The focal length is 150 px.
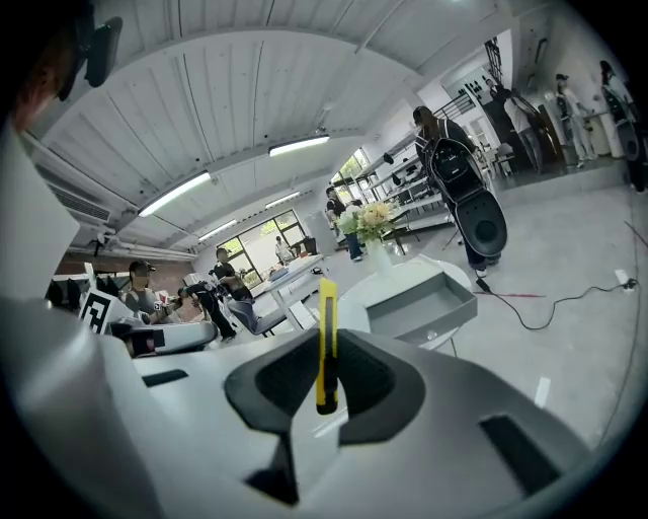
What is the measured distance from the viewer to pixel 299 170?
391.7 cm

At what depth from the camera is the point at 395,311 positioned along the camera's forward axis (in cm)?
38.9

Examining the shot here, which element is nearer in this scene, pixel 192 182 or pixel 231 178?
pixel 192 182

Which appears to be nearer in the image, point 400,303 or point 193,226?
point 400,303

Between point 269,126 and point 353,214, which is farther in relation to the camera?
point 269,126

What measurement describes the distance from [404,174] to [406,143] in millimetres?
629

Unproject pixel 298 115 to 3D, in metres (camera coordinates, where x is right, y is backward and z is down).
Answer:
(-0.477, -1.923, -2.251)

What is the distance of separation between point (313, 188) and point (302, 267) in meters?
4.24

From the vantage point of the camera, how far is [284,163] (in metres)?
3.18

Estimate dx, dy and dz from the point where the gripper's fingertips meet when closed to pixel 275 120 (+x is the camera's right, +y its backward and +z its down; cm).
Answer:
(-78.9, -171.0, -211.4)

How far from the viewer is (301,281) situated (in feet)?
5.71

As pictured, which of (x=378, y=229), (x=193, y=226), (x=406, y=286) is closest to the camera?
(x=406, y=286)

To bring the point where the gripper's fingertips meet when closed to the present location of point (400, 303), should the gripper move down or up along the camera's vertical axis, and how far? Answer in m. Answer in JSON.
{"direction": "down", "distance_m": 0.082}

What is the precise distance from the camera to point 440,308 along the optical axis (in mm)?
311

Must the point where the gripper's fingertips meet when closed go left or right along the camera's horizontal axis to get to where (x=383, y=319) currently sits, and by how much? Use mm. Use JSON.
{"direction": "right", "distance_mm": 160}

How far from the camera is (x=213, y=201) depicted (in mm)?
2912

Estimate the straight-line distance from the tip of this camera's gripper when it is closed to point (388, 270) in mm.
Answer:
515

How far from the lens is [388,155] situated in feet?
8.17

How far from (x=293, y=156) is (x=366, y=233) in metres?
3.43

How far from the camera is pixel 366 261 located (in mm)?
3152

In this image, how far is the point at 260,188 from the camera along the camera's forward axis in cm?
370.6

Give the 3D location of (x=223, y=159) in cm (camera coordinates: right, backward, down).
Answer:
(-171.0, -196.1, -155.0)

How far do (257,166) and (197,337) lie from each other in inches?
138.09

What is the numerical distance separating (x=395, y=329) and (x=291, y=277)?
1050 millimetres

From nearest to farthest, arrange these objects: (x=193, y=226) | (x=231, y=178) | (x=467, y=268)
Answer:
(x=467, y=268)
(x=231, y=178)
(x=193, y=226)

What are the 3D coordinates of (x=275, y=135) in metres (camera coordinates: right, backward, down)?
(-0.896, -2.161, -2.059)

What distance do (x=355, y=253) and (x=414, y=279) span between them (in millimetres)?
3151
